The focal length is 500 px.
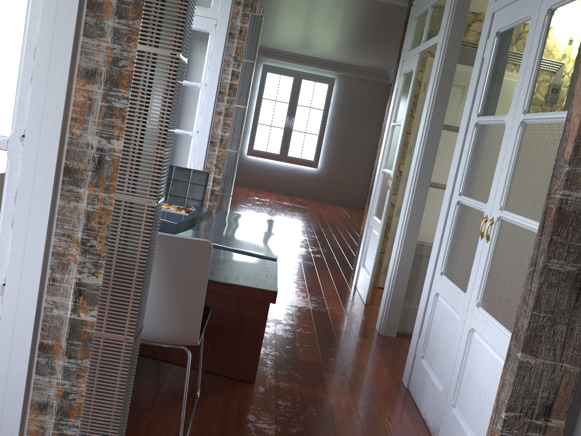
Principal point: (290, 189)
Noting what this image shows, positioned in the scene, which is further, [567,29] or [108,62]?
[567,29]

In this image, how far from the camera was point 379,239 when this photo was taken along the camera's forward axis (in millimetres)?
4317

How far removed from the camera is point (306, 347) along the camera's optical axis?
10.7 ft

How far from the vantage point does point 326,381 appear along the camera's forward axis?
2863 millimetres

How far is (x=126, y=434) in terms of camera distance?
6.81 ft

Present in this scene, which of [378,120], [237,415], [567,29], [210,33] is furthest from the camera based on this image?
[378,120]

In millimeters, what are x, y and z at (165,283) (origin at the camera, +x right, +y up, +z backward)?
(-449, -337, -1811)

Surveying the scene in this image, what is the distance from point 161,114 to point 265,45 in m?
9.47

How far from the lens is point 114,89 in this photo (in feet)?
4.42

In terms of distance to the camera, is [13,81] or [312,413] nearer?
[13,81]

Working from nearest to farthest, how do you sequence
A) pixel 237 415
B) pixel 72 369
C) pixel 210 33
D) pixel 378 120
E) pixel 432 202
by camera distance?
pixel 72 369
pixel 237 415
pixel 432 202
pixel 210 33
pixel 378 120

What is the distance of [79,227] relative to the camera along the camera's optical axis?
4.56 feet

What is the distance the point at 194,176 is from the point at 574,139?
303 centimetres

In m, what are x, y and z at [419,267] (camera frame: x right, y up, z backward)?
(0.98, -0.59, -3.81)

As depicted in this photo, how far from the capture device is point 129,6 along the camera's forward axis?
1.32 m

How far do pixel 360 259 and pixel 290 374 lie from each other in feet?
7.05

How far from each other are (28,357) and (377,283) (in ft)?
13.0

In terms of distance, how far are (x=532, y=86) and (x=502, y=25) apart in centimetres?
56

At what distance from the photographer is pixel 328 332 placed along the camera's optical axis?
359cm

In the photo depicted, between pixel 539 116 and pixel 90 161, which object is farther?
pixel 539 116

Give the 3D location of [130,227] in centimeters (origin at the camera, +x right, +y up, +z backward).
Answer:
(-44, -10, -137)

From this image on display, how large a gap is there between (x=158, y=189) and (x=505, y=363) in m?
1.10

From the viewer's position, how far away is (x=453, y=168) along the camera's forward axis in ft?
9.37
